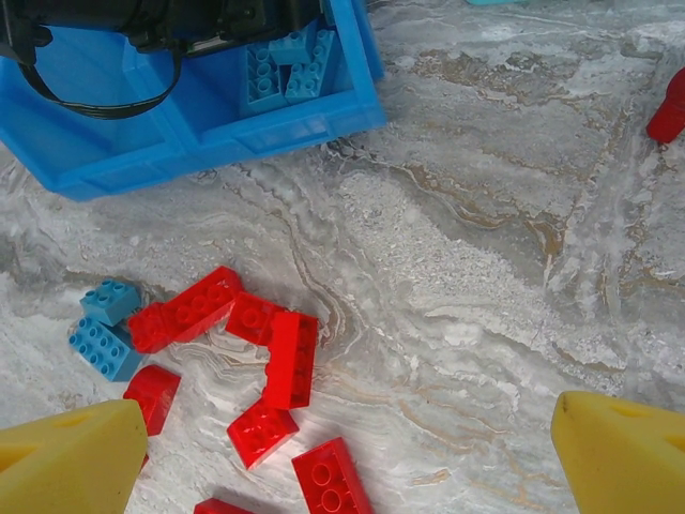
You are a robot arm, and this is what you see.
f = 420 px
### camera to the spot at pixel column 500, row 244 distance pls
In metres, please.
0.284 metres.

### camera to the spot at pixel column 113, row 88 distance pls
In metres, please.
0.448 metres.

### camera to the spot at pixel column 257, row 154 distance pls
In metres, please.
0.338 metres.

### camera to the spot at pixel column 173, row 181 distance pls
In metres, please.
0.396 metres.

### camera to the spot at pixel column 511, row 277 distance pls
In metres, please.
0.276 metres.

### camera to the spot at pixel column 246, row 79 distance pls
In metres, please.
0.383 metres.

